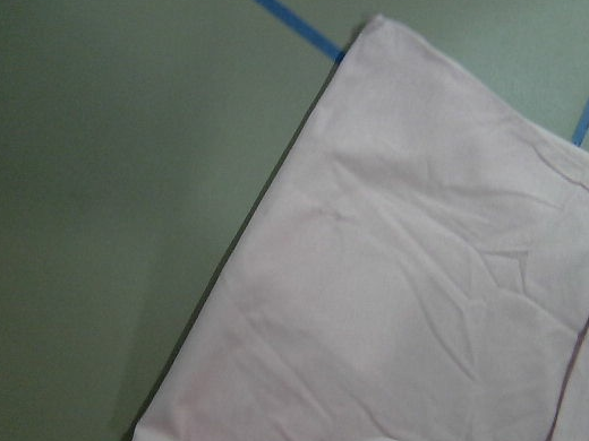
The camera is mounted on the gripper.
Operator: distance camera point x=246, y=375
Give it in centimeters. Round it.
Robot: about 30 centimeters
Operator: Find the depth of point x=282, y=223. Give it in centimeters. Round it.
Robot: about 32 centimeters
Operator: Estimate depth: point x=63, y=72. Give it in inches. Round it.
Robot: about 12 inches
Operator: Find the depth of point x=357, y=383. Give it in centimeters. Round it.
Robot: about 31 centimeters
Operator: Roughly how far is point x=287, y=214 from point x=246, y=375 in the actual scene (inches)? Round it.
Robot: about 4 inches
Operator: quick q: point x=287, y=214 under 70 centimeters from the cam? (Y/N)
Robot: Y
